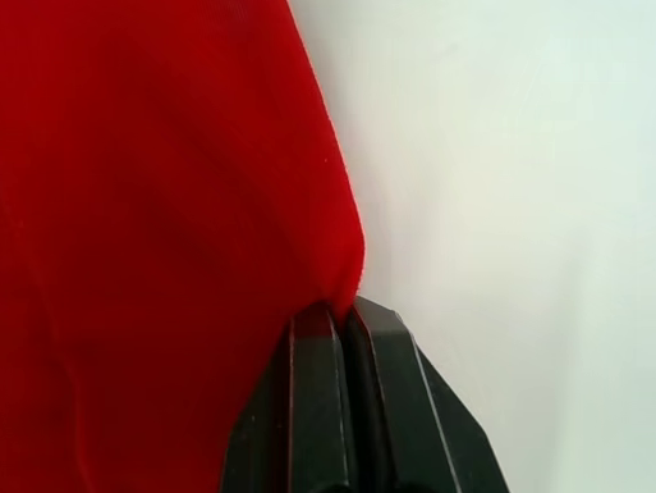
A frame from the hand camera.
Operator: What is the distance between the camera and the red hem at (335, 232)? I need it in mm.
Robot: Roughly 93 mm.
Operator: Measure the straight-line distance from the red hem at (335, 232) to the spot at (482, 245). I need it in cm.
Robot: Roughly 3.4 cm in a straight line.
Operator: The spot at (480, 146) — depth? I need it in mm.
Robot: 106 mm or so.
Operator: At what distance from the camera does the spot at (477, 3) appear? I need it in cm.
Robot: The spot at (477, 3) sits about 10.5 cm away.
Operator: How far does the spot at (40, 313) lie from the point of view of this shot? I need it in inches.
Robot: I'd say 3.6 in.
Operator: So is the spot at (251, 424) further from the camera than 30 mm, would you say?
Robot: yes
